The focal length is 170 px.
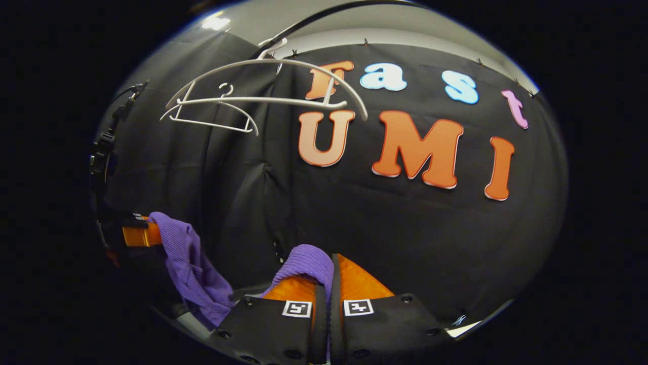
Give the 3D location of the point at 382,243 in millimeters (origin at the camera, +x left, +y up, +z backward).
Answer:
(-258, -289, -650)

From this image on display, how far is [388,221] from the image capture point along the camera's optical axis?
642 mm

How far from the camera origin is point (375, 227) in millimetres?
671

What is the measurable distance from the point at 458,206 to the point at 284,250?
43.75 inches

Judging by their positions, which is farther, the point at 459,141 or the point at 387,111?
the point at 387,111

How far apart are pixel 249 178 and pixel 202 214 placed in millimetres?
491

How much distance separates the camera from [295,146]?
91.2 centimetres

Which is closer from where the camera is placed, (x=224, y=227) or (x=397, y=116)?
(x=397, y=116)

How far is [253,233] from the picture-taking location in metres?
1.019

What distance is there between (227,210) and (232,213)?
0.129ft

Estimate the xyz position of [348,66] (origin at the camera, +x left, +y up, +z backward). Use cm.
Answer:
(-14.4, 84.1, -73.0)

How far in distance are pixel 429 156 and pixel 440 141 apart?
91 mm

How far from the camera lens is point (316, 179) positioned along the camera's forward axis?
83.8cm

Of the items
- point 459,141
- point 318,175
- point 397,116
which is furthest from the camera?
point 318,175

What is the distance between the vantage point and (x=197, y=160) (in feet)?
2.199

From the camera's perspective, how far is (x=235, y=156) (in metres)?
0.897

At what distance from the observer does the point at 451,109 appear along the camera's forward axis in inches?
18.80
